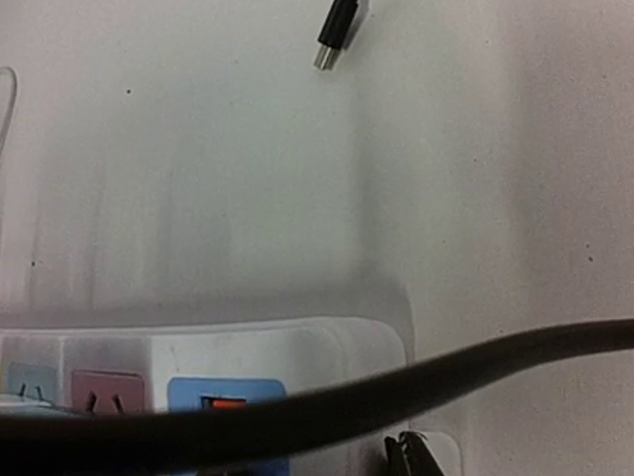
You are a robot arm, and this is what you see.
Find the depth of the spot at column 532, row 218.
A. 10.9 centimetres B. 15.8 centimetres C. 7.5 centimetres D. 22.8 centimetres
A
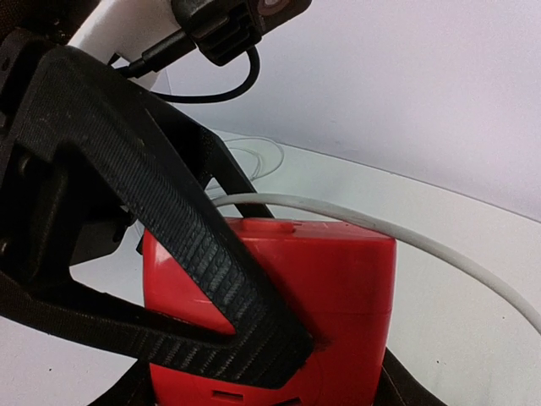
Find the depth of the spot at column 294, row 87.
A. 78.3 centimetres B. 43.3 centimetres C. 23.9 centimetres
B
